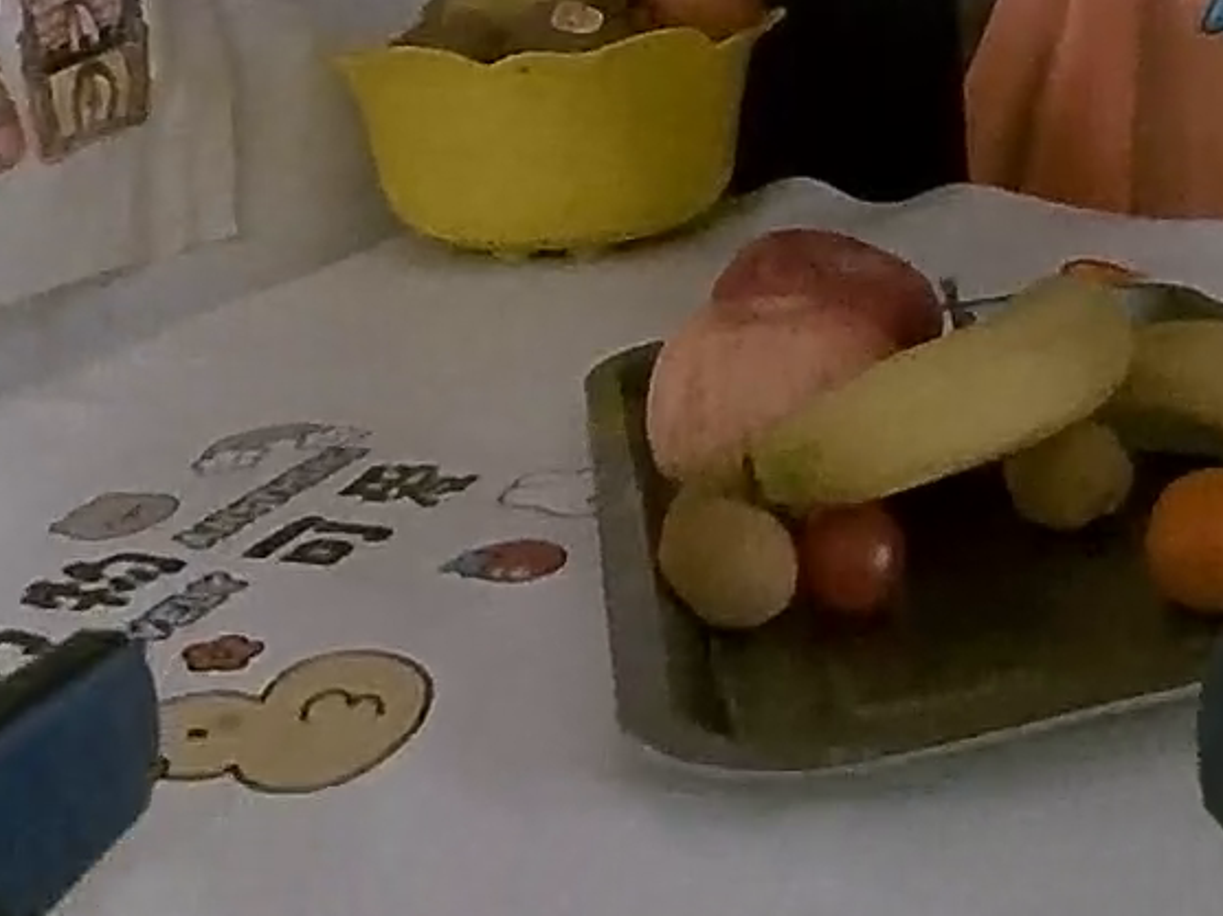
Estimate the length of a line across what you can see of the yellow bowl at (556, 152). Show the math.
Physical size ≈ 16.8 cm
Opposite edges: (375, 158), (736, 129)
Size in pixels = √((736 − 375)² + (158 − 129)²) = 362 px
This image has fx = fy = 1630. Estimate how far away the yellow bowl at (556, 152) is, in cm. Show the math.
Depth = focal length × physical size ÷ size in pixels = 1630 × 16.8 ÷ 362 = 75.6 cm
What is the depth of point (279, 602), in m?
0.382
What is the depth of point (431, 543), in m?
0.419
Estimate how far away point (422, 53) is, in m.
0.693
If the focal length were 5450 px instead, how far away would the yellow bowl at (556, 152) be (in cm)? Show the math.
Depth = focal length × physical size ÷ size in pixels = 5450 × 16.8 ÷ 362 = 252.9 cm
